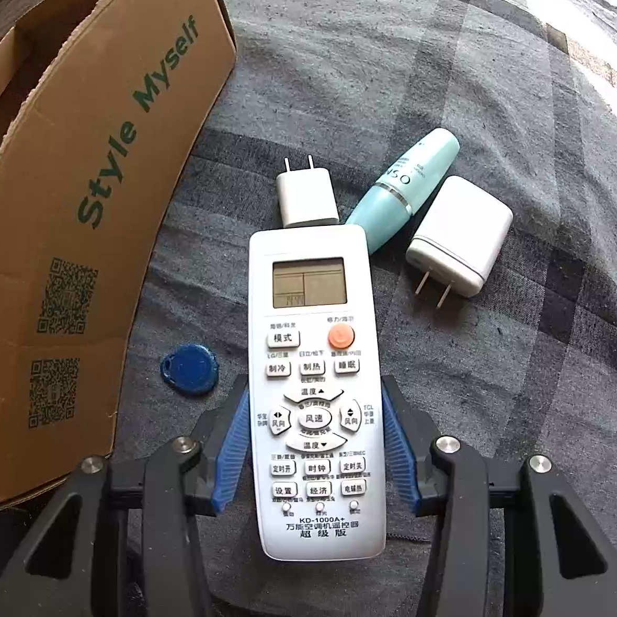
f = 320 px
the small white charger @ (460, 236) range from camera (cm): 14.2
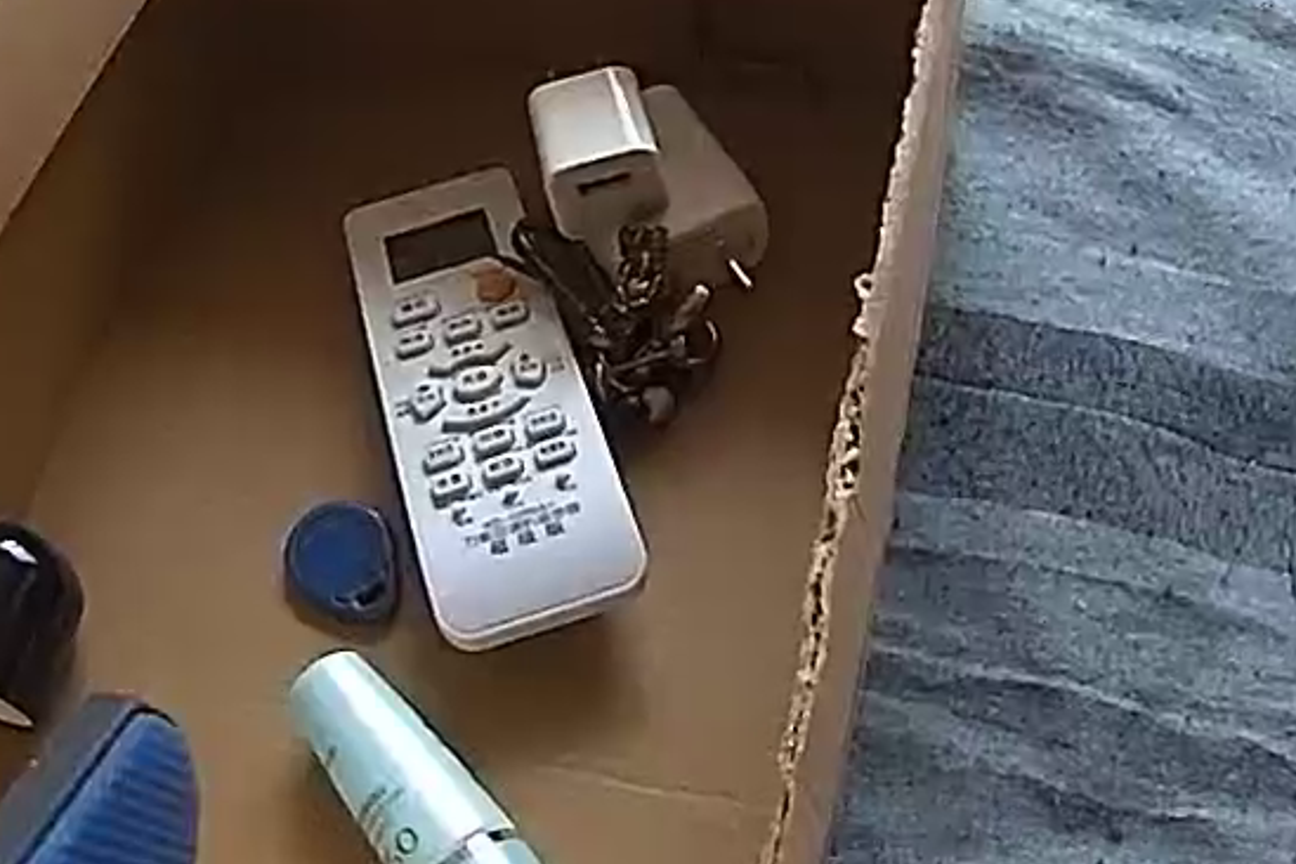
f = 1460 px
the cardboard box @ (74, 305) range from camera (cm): 34.4
